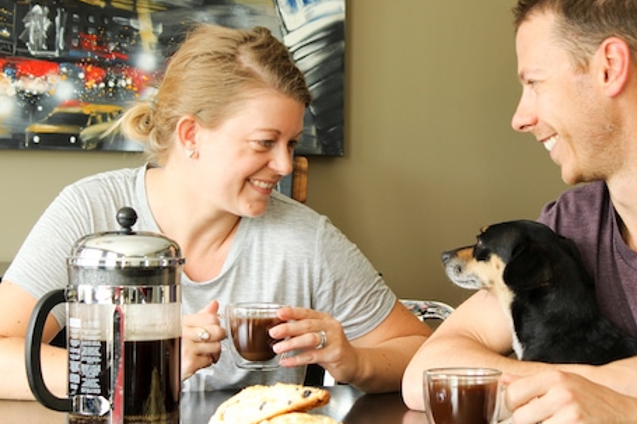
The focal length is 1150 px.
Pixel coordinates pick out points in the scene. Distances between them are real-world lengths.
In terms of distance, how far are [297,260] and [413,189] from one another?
1516mm

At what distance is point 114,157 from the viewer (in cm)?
334

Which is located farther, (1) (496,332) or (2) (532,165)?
(2) (532,165)

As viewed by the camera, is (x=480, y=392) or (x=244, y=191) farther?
(x=244, y=191)

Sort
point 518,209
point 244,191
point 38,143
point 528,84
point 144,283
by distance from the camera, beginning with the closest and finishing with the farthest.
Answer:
point 144,283
point 528,84
point 244,191
point 38,143
point 518,209

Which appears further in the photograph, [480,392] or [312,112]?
[312,112]

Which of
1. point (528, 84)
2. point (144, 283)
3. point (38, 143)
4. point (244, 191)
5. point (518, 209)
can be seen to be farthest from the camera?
point (518, 209)

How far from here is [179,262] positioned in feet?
4.20

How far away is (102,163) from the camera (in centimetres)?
334

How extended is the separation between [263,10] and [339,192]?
2.00 ft

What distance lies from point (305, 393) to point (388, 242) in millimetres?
2429

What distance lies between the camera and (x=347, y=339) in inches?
81.6

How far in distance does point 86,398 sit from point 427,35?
2631 millimetres

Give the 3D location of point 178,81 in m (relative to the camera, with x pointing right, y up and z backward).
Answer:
(-0.28, 0.26, -2.26)

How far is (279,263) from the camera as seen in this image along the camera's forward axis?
2.20 m

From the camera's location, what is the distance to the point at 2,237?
3243 millimetres

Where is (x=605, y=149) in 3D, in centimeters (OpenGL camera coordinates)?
(44, 10, -174)

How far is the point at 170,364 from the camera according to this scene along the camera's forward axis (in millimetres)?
1281

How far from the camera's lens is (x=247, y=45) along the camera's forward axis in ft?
7.23

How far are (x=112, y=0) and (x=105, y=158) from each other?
46cm

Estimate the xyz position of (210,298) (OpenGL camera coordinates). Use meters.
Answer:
(-0.20, -0.16, -2.15)

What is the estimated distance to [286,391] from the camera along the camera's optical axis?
1.24m

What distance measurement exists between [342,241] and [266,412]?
3.58ft
